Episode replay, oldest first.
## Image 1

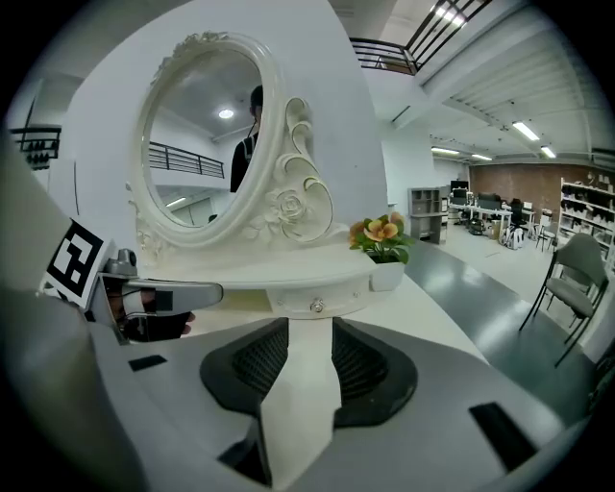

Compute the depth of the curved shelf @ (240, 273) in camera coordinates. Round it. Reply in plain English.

Relative to the camera, the curved shelf @ (240, 273) sits at a depth of 24 centimetres.

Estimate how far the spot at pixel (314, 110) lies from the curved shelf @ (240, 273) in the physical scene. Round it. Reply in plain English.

The straight-line distance between the curved shelf @ (240, 273) and the spot at pixel (314, 110) is 37 centimetres.

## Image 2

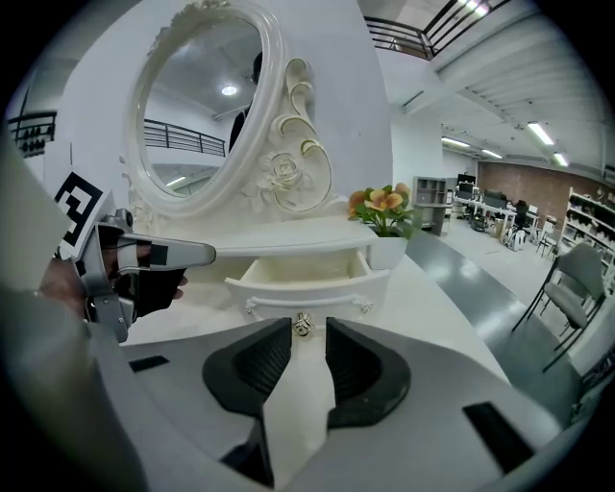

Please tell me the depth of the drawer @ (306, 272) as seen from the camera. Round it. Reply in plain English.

The range from the camera to the drawer @ (306, 272) is 21 centimetres.

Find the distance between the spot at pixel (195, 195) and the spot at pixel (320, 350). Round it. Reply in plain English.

The Euclidean distance from the spot at pixel (195, 195) to the spot at pixel (320, 350) measures 37 centimetres.

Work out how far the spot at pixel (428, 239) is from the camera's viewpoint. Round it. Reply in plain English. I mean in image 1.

Looking through the camera, the spot at pixel (428, 239) is about 281 centimetres away.

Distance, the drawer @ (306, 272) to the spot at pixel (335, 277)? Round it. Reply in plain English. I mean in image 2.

A straight line from the drawer @ (306, 272) to the spot at pixel (335, 277) would be 4 centimetres long.

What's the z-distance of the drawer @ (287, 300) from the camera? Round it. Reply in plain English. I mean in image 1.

From where the picture was taken, the drawer @ (287, 300) is about 22 centimetres away.

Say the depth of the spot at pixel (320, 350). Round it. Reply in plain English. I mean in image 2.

The spot at pixel (320, 350) is at a depth of 14 centimetres.

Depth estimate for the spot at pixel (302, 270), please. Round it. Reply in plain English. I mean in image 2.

The spot at pixel (302, 270) appears at a camera distance of 20 centimetres.

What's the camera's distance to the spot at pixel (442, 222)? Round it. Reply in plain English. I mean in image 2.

As far as I can tell, the spot at pixel (442, 222) is 246 centimetres from the camera.

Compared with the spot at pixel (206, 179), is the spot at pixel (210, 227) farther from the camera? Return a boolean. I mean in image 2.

false

